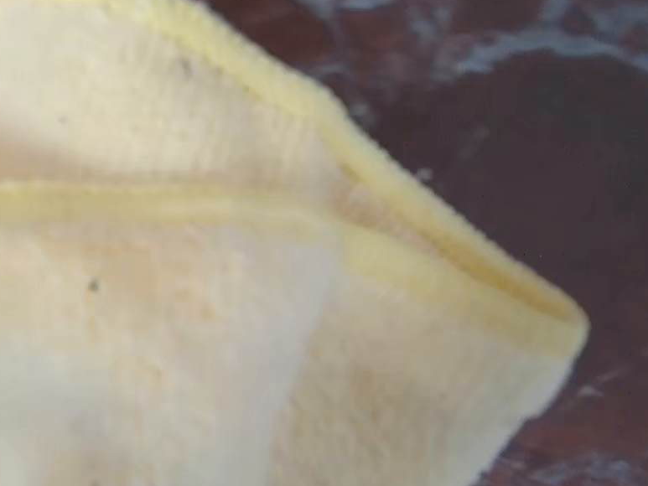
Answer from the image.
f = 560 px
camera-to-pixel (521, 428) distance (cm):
14.5
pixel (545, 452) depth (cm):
15.1
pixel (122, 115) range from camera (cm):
8.0
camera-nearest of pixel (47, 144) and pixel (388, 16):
pixel (47, 144)
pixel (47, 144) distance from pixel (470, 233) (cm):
7.6
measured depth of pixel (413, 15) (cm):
10.4
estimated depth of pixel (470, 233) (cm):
11.7
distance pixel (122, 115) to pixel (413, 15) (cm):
5.0
